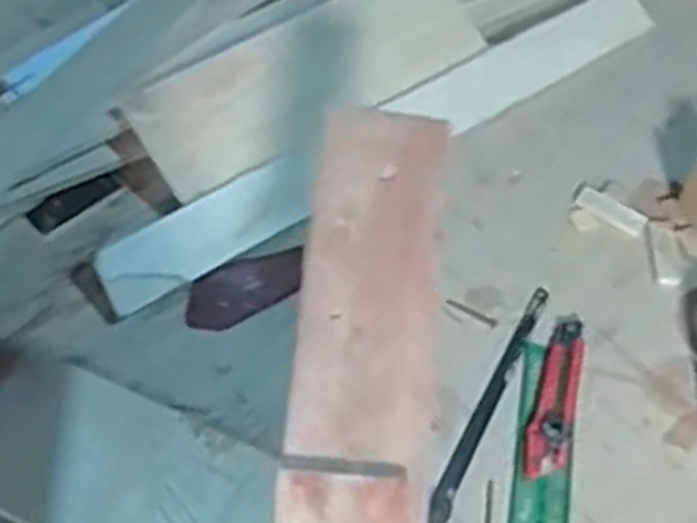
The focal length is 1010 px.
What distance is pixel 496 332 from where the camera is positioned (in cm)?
87.9

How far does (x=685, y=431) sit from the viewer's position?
84.3cm

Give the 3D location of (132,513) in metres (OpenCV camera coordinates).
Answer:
(-0.161, 0.188, 0.742)

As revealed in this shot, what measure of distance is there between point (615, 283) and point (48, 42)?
1.980 feet

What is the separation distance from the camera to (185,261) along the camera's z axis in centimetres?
86.3

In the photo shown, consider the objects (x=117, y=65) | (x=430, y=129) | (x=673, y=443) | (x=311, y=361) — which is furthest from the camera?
(x=117, y=65)

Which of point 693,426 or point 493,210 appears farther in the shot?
point 493,210

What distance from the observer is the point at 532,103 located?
1.027 m

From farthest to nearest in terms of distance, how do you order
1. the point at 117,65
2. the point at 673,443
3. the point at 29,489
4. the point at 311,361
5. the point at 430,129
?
the point at 117,65
the point at 673,443
the point at 29,489
the point at 430,129
the point at 311,361

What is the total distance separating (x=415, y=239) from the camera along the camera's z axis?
48.8 centimetres

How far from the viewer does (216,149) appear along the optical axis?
92.1 centimetres

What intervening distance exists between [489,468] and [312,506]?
414 millimetres

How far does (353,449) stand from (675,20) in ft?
2.791

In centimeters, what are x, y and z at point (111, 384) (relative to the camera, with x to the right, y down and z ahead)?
(-19.2, 9.9, 80.4)

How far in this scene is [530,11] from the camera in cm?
109.0

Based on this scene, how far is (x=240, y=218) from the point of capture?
2.878 ft

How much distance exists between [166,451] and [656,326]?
441 millimetres

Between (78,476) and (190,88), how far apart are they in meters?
0.373

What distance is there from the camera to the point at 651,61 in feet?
3.569

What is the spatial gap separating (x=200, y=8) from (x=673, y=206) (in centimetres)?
49.2

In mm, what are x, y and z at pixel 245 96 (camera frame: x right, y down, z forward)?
(-96, -153, 937)

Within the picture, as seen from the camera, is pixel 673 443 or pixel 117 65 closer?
pixel 673 443
